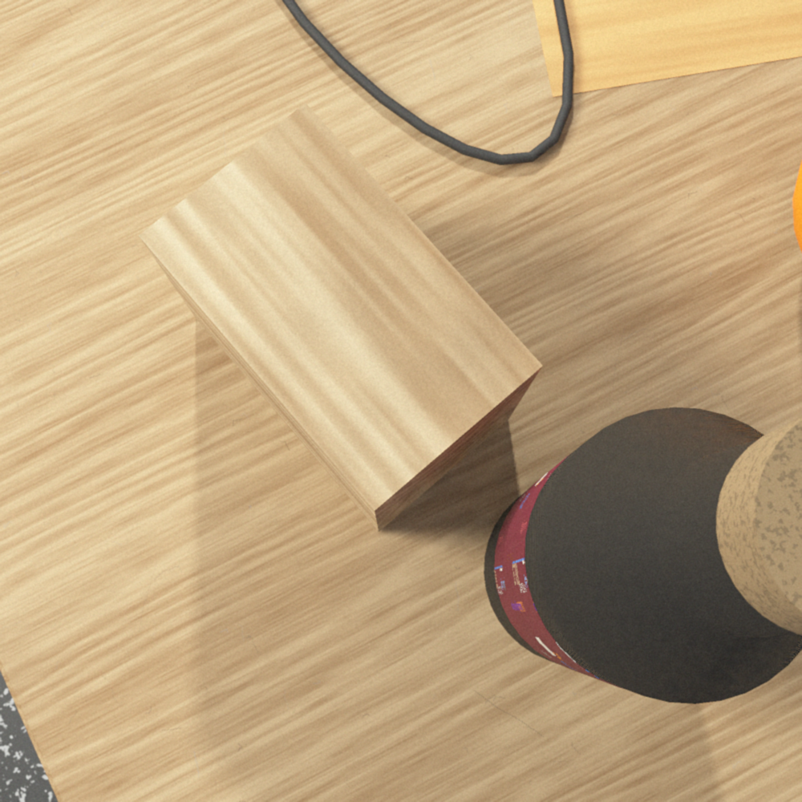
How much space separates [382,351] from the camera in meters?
0.29

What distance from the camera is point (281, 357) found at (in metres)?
0.29

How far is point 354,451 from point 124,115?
0.579 feet

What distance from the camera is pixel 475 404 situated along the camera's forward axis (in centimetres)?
28.8

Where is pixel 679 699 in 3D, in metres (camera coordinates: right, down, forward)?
(0.055, 0.059, 0.223)

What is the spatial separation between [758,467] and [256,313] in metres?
0.17

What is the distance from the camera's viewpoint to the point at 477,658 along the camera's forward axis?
0.36m

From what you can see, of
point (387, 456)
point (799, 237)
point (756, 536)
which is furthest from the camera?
point (799, 237)

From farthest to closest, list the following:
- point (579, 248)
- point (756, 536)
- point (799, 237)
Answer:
point (579, 248), point (799, 237), point (756, 536)

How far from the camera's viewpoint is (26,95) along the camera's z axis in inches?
15.50

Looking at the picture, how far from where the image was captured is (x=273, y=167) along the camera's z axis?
0.30 metres

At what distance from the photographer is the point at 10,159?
0.39 metres

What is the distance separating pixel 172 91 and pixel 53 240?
0.218 ft

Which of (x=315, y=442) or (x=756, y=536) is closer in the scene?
(x=756, y=536)

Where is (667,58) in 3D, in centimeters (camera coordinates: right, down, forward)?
(9.4, -12.0, 39.8)

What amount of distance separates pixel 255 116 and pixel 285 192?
0.353 ft

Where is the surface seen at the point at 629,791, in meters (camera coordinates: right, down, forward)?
(0.071, 0.122, 0.355)

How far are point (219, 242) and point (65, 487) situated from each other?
120mm

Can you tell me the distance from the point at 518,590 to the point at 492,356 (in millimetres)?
60

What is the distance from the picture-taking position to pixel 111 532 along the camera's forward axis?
36.8 centimetres

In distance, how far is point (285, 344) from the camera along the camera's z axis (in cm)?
29.0

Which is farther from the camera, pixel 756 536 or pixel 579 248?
pixel 579 248

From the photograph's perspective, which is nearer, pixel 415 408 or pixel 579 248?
pixel 415 408
